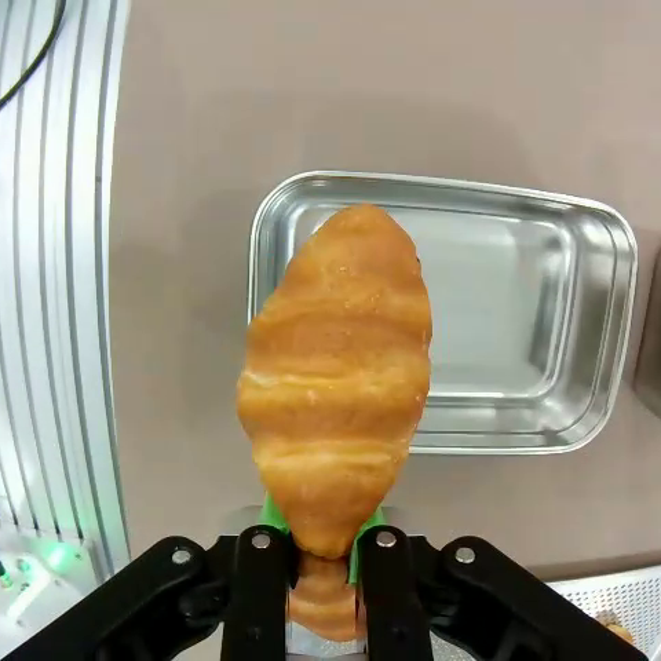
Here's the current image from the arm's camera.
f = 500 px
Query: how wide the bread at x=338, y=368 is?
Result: 4.5 centimeters
